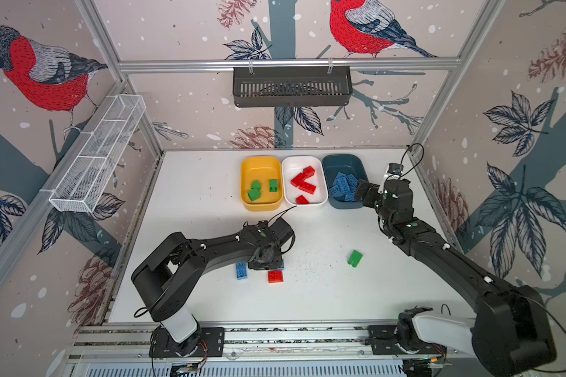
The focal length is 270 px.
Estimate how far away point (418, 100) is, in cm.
108.1
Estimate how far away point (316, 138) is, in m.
1.245
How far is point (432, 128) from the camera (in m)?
1.149
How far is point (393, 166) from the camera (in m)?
0.734
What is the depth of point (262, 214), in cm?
105.5
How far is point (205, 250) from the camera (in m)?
0.504
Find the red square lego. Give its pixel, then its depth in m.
(309, 171), 1.115 m
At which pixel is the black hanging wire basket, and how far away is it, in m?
(327, 89), 1.078 m
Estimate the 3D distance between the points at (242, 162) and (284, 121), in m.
0.262
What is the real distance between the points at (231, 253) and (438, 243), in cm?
43.2
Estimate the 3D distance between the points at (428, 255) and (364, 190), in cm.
26.3
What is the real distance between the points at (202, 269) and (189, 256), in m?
0.053
